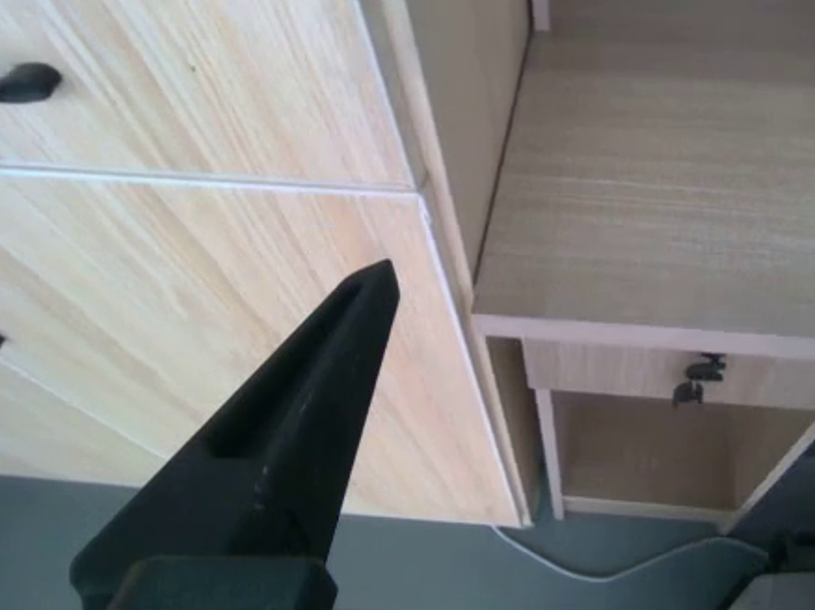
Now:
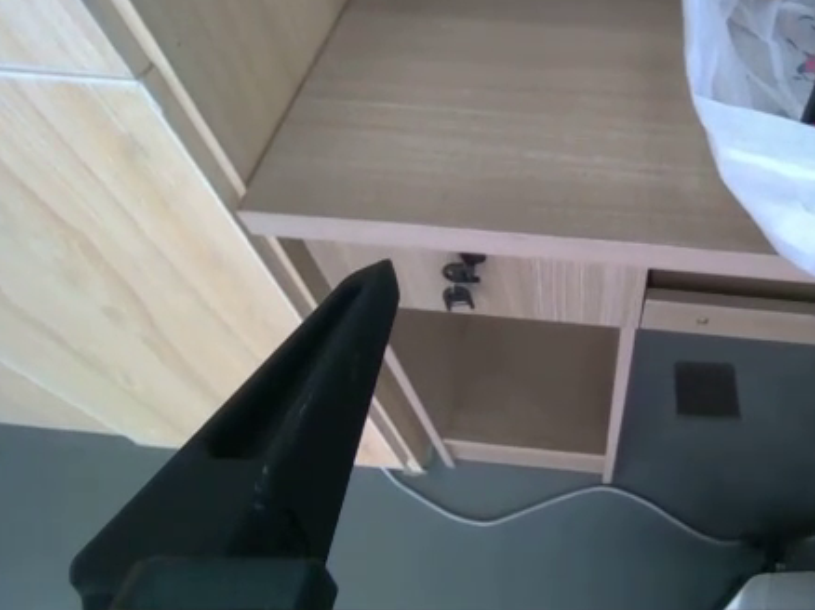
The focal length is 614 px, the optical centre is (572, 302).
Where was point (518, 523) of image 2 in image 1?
[636, 579]
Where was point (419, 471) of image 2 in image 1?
[528, 524]
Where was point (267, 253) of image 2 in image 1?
[473, 350]
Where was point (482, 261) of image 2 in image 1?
[722, 359]
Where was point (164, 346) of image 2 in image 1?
hidden
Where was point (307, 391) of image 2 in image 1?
on the gripper
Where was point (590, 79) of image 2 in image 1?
[814, 147]
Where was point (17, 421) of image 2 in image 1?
[106, 478]
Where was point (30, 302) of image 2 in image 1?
[179, 386]
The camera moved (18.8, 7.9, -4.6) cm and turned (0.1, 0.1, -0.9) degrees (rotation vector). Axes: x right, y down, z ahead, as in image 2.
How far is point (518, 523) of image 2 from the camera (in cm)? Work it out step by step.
Same point in image 1: (636, 579)
Lens distortion: small
Without the rotation = (636, 579) rotated by (-0.1, -0.1, 0.9) degrees = (631, 581)
Parallax in x = 631 - 518 = 113 px
Pixels from centre = 631 - 572 = 59 px
Depth = (focal length × move right - pixels from centre × move ahead) / parallax = (614 × 18.8 - 59 × (-4.6)) / 113 = (11543.2 - (-271.4)) / 113 = 11814.6 / 113 = 104.6 cm
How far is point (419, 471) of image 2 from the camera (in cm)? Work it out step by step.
Same point in image 1: (528, 524)
Lens distortion: small
Without the rotation = (528, 524) rotated by (-0.1, -0.1, 0.9) degrees = (523, 525)
Parallax in x = 523 - 419 = 104 px
Pixels from centre = 523 - 572 = -49 px
Depth = (focal length × move right - pixels from centre × move ahead) / parallax = (614 × 18.8 - (-49) × (-4.6)) / 104 = (11543.2 - 225.4) / 104 = 11317.8 / 104 = 108.8 cm
